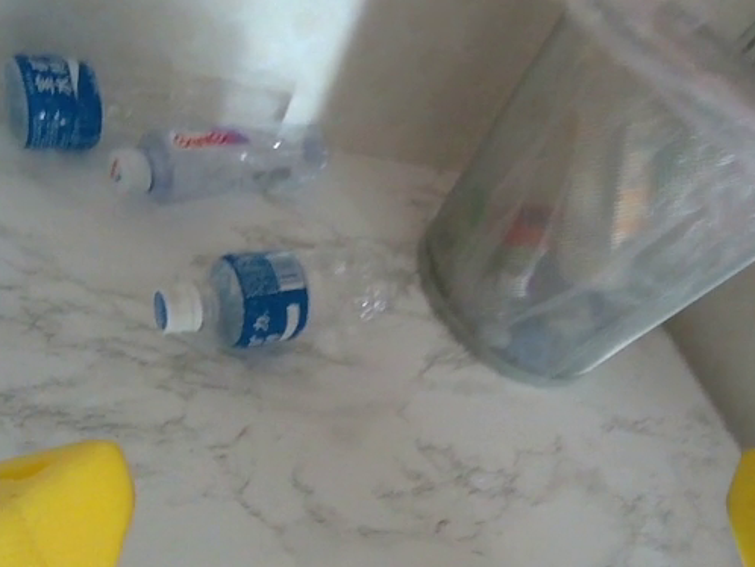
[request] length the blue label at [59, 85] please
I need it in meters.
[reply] Approximately 0.064 meters
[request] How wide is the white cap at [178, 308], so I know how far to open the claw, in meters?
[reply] Approximately 0.027 meters
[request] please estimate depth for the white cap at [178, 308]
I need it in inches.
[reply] Approximately 14.1 inches
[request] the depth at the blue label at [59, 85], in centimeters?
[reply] Approximately 40.1 centimeters
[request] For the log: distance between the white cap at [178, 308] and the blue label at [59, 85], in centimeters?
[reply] Approximately 18.5 centimeters
